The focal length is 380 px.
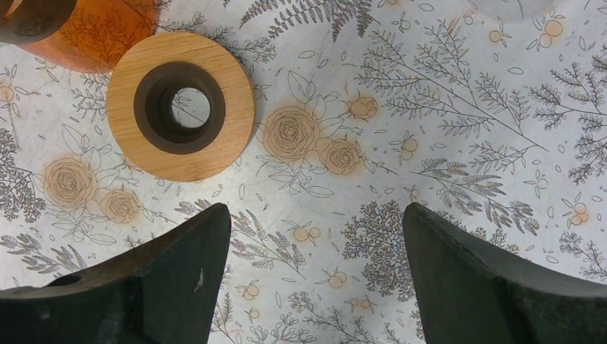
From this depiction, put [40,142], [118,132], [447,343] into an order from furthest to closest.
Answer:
[40,142]
[118,132]
[447,343]

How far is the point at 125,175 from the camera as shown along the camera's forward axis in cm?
29.2

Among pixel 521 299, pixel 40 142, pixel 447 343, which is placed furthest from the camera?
pixel 40 142

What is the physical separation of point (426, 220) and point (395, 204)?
17.4 centimetres

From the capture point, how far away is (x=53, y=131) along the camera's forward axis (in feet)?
0.945

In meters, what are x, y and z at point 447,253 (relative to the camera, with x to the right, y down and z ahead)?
(0.037, 0.021, 0.097)

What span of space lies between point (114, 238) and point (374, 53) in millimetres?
242

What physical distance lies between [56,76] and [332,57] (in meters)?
0.201

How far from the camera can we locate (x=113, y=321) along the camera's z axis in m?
0.068

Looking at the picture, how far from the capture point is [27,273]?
0.309 metres

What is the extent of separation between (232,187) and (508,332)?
0.798ft

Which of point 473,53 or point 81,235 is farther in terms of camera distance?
point 81,235

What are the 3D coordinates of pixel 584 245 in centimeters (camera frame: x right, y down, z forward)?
(22.1, 5.8, 29.0)

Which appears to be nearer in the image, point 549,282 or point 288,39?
point 549,282

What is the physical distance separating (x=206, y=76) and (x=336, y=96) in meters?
0.092

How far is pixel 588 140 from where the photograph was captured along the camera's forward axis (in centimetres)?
27.5

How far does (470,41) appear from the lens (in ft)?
0.873

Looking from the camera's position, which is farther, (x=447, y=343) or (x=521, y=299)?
(x=447, y=343)

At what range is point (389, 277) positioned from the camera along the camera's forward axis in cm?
30.0

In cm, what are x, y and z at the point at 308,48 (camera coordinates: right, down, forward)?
(0.4, -8.9, 27.1)

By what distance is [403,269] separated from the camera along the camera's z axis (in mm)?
298

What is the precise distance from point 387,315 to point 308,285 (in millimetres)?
68

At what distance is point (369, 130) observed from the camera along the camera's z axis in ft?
0.918
